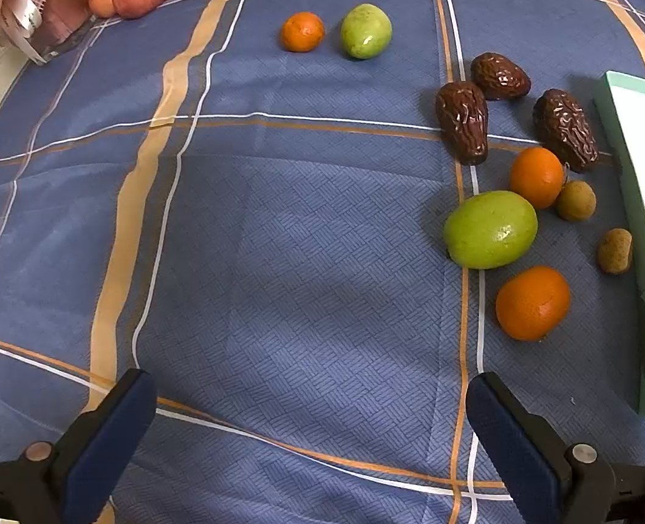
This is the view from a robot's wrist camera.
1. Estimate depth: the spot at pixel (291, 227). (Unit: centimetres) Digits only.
21.6
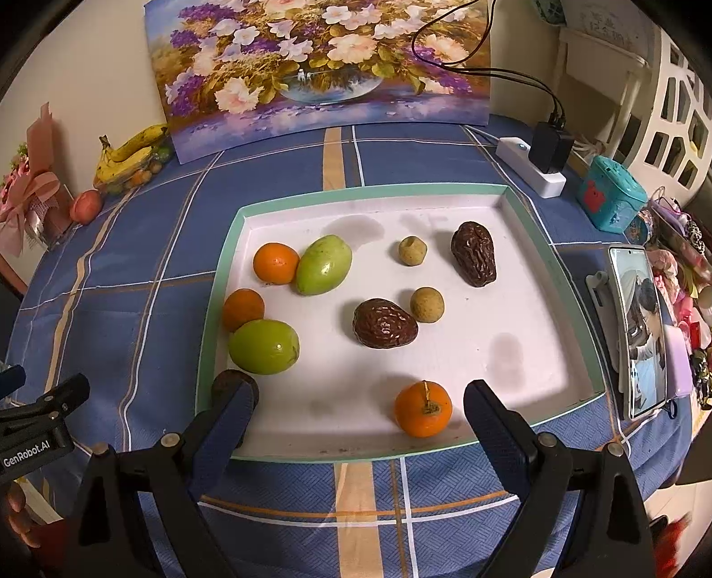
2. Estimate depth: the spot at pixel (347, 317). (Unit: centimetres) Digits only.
21.0
